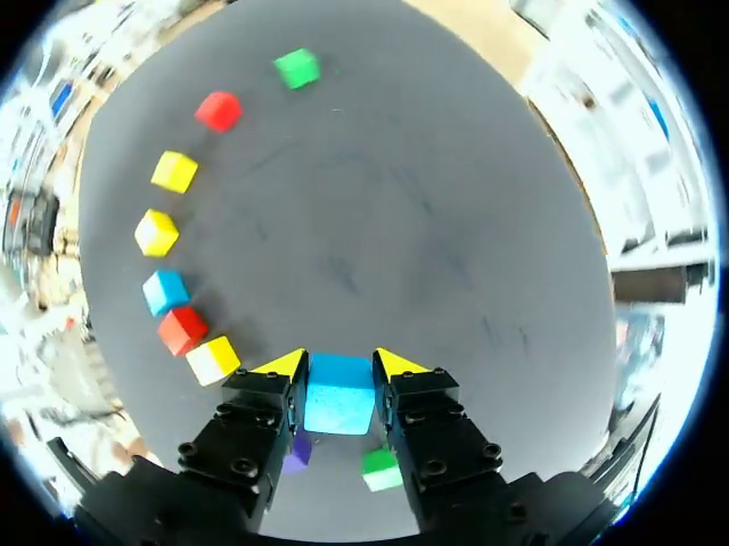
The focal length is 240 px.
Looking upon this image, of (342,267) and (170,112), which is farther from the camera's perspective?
(170,112)

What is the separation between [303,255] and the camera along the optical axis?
0.186 meters

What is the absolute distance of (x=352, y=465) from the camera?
17.1 centimetres

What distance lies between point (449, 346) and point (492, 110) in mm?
246

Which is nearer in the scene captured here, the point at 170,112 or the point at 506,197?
the point at 506,197

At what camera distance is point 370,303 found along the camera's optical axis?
18.1 centimetres

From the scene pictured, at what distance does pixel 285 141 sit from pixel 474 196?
175 mm

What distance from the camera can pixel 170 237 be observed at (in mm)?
181

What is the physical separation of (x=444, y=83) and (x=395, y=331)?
258 mm

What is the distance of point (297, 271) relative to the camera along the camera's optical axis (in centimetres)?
18.5

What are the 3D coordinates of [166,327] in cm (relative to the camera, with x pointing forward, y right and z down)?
(15.5, -15.3, 5.2)

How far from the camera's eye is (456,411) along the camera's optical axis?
60mm

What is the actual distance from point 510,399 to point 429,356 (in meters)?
0.112

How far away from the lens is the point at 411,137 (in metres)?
0.189

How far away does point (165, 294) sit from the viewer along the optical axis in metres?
0.159

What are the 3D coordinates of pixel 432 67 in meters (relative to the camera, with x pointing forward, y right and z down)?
(0.192, 0.095, -0.225)

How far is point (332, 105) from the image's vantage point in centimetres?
19.4

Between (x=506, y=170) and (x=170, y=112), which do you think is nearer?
(x=506, y=170)

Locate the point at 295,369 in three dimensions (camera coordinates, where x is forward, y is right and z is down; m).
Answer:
(0.085, -0.020, 0.040)
